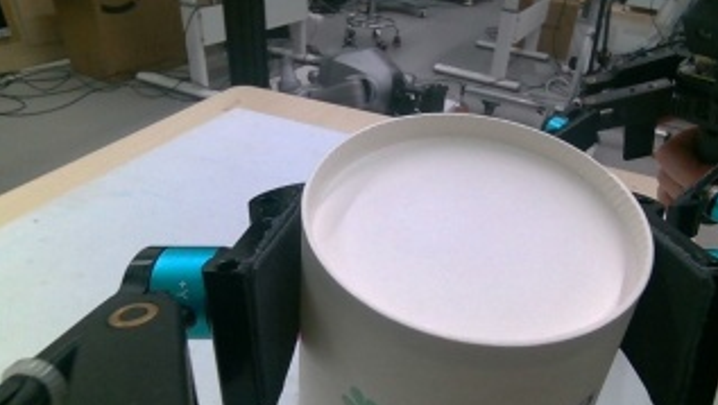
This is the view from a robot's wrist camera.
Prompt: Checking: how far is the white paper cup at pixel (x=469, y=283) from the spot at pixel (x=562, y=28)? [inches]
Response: The distance is about 128.8 in.

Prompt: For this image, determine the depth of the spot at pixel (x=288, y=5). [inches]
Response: The depth is 98.8 in.

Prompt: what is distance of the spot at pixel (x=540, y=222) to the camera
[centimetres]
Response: Approximately 7.0 cm.

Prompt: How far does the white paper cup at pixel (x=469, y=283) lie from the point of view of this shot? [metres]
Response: 0.062 m from the camera.

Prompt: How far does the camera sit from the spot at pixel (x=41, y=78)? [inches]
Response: Its depth is about 93.3 in.

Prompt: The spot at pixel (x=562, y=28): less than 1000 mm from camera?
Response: No

